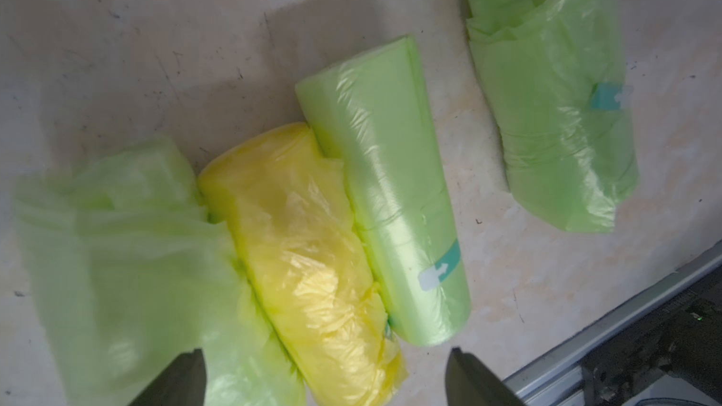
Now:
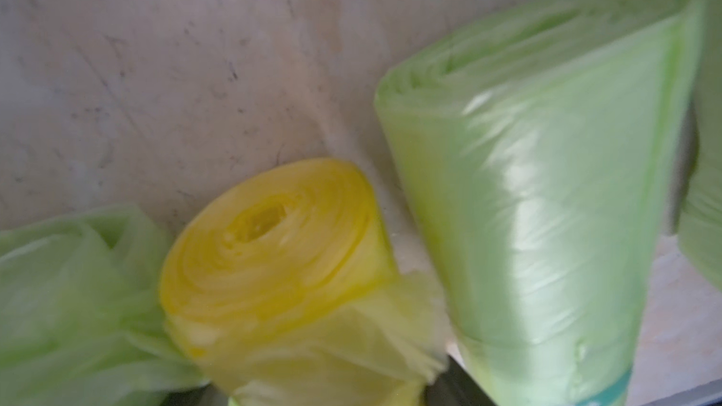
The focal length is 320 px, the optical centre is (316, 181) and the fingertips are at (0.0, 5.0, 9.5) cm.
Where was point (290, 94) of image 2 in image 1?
[271, 88]
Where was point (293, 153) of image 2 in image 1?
[272, 124]
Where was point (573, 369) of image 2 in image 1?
[424, 232]
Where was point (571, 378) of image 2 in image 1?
[425, 240]
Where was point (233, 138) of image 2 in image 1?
[237, 114]
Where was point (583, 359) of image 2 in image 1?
[426, 223]
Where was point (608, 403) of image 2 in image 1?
[453, 266]
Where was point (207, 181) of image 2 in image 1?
[219, 142]
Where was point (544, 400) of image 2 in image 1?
[417, 265]
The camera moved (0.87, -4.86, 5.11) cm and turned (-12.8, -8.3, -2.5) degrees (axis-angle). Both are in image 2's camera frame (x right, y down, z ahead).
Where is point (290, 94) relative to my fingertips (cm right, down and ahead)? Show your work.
Match in image 1: (271, 88)
Lens distortion: small
Without the rotation = (271, 88) rotated by (12.8, 8.3, 2.5) degrees = (322, 4)
Shift in y = 4 - 94 = -90 px
Pixels from centre = 4 - 181 = -177 px
Depth = (focal length * move down - pixels from centre * move ahead) / shift = (320 * (-4.86) - (-177) * 5.11) / (-90) = (-1555.2 - (-904.47)) / (-90) = -650.73 / (-90) = 7.2 cm
Right of the camera = (x - centre x) * depth / focal length = (290 - 316) * 7.2 / 320 = -0.6 cm
Down from the camera = (y - centre y) * depth / focal length = (94 - 181) * 7.2 / 320 = -2.0 cm
Offset = (right, down, depth) - fingertips = (-0.6, -2.0, 7.2) - (0.0, 5.0, 9.5) = (-0.6, -7.0, -2.3) cm
Is that point where the fingertips would close? no
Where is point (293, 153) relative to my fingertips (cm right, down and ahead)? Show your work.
Match in image 1: (272, 124)
Lens distortion: small
Without the rotation = (272, 124) rotated by (12.8, 8.3, 2.5) degrees = (322, 46)
Shift in y = 46 - 153 = -107 px
Pixels from centre = 46 - 181 = -135 px
Depth = (focal length * move down - pixels from centre * move ahead) / shift = (320 * (-4.86) - (-135) * 5.11) / (-107) = (-1555.2 - (-689.85)) / (-107) = -865.35 / (-107) = 8.1 cm
Right of the camera = (x - centre x) * depth / focal length = (293 - 316) * 8.1 / 320 = -0.6 cm
Down from the camera = (y - centre y) * depth / focal length = (153 - 181) * 8.1 / 320 = -0.7 cm
Offset = (right, down, depth) - fingertips = (-0.6, -0.7, 8.1) - (0.0, 5.0, 9.5) = (-0.6, -5.7, -1.4) cm
Is that point where the fingertips would close? no
